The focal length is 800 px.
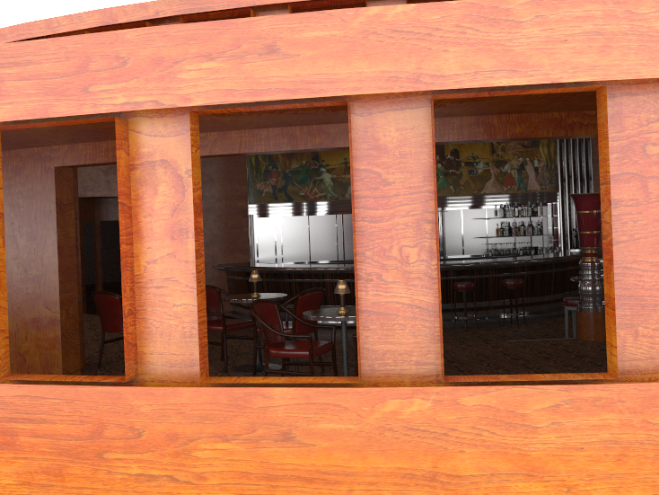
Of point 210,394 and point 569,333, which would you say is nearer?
point 210,394

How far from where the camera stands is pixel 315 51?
399cm

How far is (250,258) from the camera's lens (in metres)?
16.2

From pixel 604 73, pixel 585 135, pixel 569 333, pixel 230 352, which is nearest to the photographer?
pixel 604 73

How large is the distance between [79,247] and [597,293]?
564 centimetres

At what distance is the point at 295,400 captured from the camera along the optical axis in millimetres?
4075

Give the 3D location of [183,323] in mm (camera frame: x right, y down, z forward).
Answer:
(-806, 422, 4371)

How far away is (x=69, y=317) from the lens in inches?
297

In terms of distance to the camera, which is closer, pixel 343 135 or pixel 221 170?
pixel 343 135

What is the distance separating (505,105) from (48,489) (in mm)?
4098

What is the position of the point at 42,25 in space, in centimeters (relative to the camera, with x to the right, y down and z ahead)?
(-277, -214, 746)

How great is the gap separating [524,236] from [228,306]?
244 inches

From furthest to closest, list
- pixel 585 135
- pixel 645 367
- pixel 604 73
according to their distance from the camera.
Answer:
pixel 585 135 → pixel 645 367 → pixel 604 73

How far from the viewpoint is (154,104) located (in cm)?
411

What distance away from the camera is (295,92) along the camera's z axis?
4010 millimetres

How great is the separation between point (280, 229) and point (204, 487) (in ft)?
40.1

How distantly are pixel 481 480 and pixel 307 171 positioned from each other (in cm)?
1240

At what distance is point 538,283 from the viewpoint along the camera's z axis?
1395 centimetres

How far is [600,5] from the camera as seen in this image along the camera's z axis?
3906 mm

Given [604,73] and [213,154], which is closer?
[604,73]

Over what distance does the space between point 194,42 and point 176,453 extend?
2.15 metres

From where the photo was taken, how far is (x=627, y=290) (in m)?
4.17

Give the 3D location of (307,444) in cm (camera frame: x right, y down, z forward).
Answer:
(-11, 100, 408)
